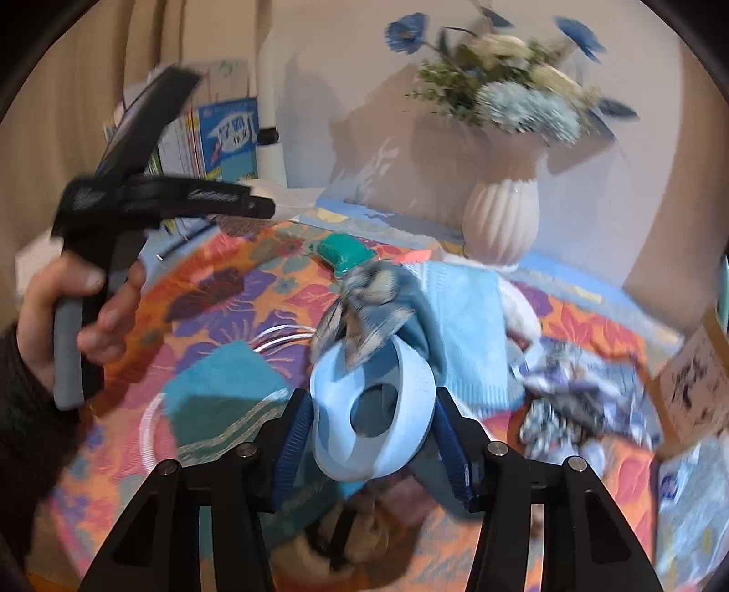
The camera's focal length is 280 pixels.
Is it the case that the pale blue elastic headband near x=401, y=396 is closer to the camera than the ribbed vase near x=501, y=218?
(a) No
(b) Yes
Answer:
(b)
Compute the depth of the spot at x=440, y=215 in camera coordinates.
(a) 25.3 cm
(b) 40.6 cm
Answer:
(b)
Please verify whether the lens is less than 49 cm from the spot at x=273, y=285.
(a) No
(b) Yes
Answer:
(b)
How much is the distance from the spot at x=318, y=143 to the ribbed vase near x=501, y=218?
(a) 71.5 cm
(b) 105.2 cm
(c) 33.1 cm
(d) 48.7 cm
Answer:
(c)
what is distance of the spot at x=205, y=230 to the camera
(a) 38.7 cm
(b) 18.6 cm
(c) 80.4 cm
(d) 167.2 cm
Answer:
(a)
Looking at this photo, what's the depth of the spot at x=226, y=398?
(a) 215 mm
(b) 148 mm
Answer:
(b)
